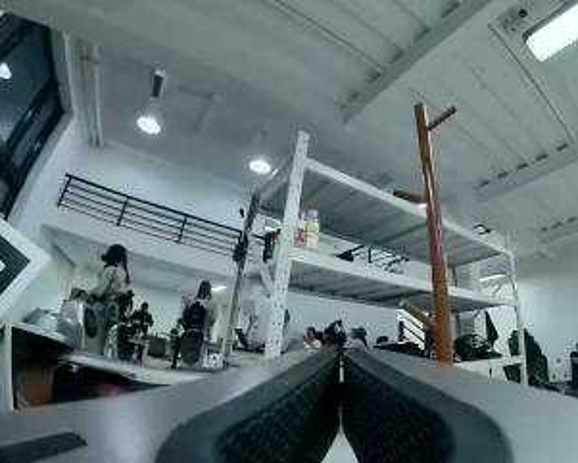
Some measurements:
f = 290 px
[INFO] distance between the spot at column 242, row 145 and the spot at column 546, row 114 (feet): 17.2
[INFO] the spot at column 546, row 114 camera distance (feet): 5.6
[INFO] the spot at column 242, row 145 depth (feet): 19.2
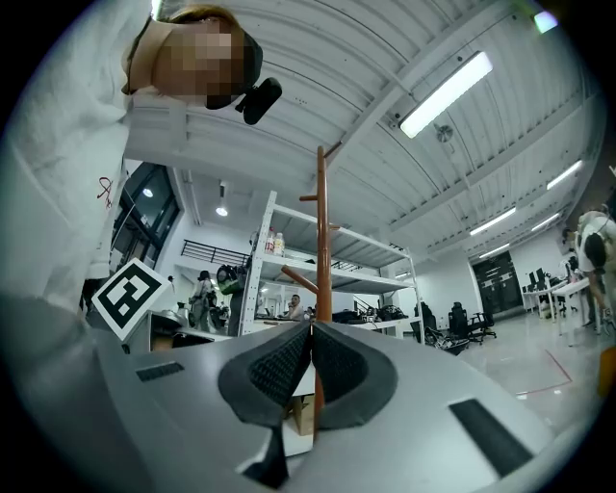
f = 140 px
[INFO] distance between the spot at column 421, row 187 and the spot at column 215, row 246 (feet): 24.9
[INFO] the spot at column 342, row 219 camera distance (feet): 9.2
[INFO] the spot at column 362, row 246 depth (feet): 5.3
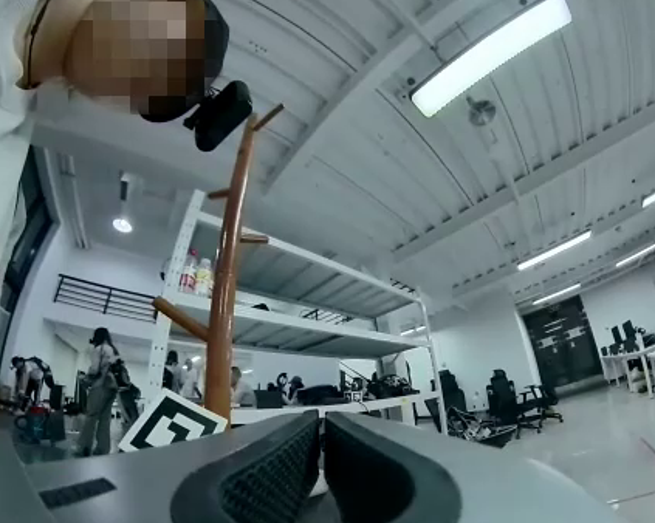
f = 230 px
[INFO] distance between the spot at column 381, row 265 and the spot at column 534, row 334 (feet): 14.8
[INFO] the spot at column 291, row 369 camera distance (feet): 13.2
[INFO] the spot at column 338, row 82 depth (feet): 4.8
